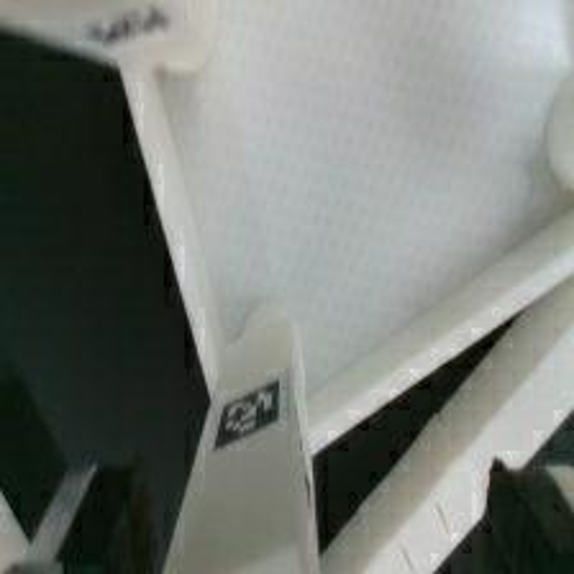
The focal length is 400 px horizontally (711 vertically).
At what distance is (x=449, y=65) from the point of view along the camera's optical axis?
193 mm

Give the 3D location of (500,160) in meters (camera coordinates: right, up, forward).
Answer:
(0.103, 0.034, 0.199)

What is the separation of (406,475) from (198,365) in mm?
113

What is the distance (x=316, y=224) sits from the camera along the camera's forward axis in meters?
0.20

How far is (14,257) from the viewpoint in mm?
205

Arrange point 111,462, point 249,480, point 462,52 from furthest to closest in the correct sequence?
1. point 111,462
2. point 462,52
3. point 249,480

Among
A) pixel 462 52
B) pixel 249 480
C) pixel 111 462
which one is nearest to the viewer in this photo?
pixel 249 480

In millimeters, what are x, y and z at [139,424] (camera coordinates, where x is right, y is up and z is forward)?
(-80, -42, 216)

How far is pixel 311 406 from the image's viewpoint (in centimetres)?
20.9

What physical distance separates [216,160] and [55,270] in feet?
0.29

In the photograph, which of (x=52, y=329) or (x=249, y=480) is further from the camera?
(x=52, y=329)

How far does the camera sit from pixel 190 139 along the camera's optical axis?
0.646ft

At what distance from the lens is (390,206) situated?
0.20 metres

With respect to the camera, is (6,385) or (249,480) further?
(6,385)

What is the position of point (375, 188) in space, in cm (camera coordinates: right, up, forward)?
(4.2, 2.6, 20.0)

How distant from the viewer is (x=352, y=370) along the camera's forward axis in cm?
20.9

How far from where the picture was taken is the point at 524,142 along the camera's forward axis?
19.8 cm

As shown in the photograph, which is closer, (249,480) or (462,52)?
(249,480)

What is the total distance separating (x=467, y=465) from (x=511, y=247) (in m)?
0.07

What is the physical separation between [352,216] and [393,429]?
69 mm

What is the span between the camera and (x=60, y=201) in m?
0.20

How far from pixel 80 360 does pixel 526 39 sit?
238 mm

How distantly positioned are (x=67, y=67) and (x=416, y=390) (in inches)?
7.71
